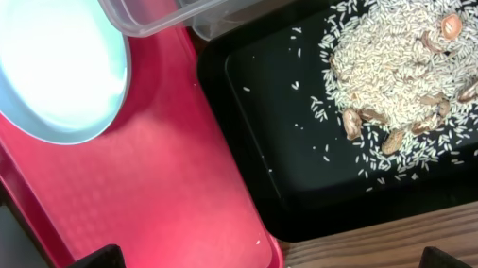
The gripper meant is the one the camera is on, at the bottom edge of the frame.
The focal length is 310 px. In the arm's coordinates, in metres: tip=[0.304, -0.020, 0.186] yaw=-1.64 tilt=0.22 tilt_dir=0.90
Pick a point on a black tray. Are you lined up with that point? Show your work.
Black tray: pixel (315, 202)
Going straight down, the gripper lands at: (310, 123)
Offset right in the picture ≈ 0.007 m
Offset up in the picture ≈ -0.079 m
Picture right, in the arm's axes = (cos(yaw), sin(yaw)) = (cos(-1.64), sin(-1.64)) = (-0.069, -0.998)
Picture up, in the arm's axes = (-sin(yaw), cos(yaw)) = (0.998, -0.069)
Move = offset right × picture right + offset up × picture up = 0.007 × (-0.069, -0.998) + (-0.079) × (0.998, -0.069) = (-0.079, -0.002) m
New position = tip + move = (0.304, -0.020) + (-0.079, -0.002) = (0.225, -0.022) m
Length of the move = √((-0.079)² + (-0.002)²) = 0.079 m
Lined up (within 0.02 m)? 0.079 ≥ 0.02, so no
